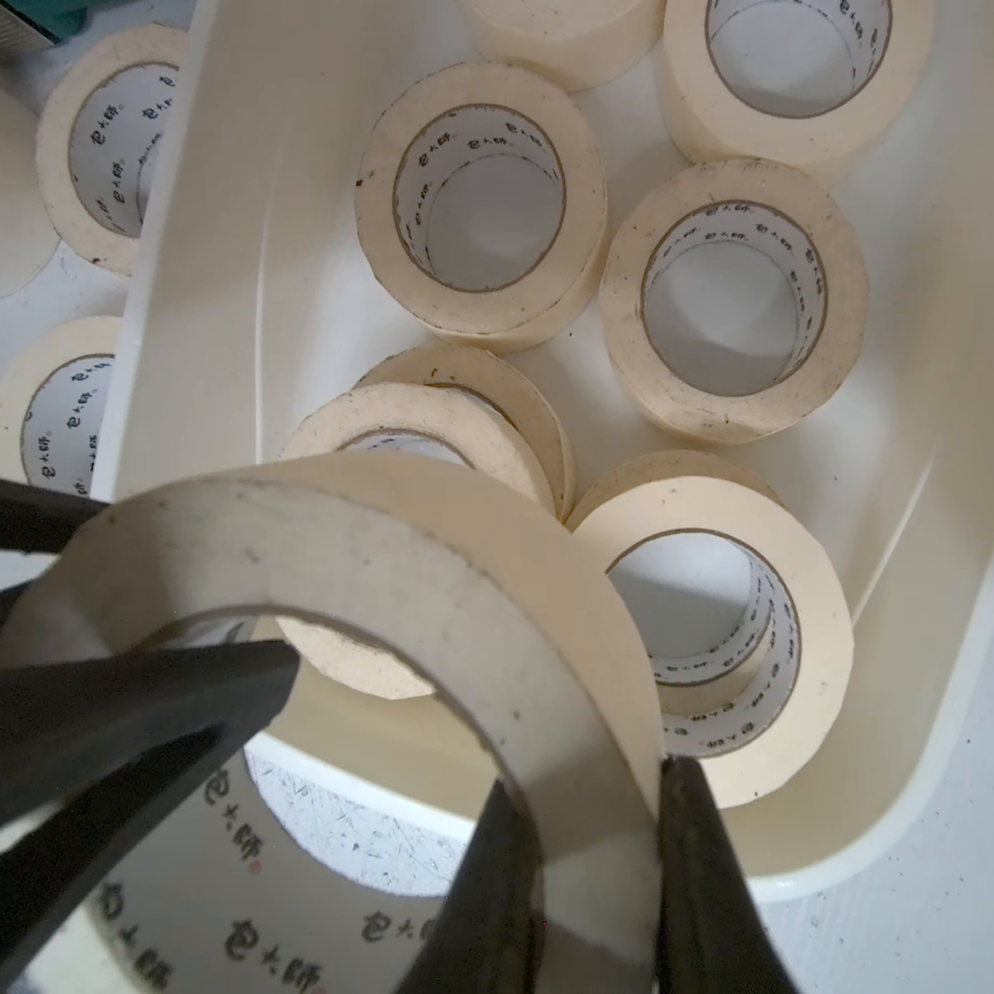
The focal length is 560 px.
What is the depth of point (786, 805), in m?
0.215
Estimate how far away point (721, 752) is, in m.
0.210
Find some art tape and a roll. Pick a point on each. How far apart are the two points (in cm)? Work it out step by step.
Art tape: at (471, 115), depth ≈ 26.1 cm
Roll: at (748, 201), depth ≈ 24.9 cm
Offset in the image plane ≈ 13.3 cm
Depth offset = 26.1 - 24.9 = 1.2 cm
Total distance = √(offset in the image plane² + depth offset²) = √(13.3² + 1.2²) = 13.4 cm
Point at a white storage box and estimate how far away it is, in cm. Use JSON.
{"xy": [262, 319], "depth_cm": 27.1}
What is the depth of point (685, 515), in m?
0.212
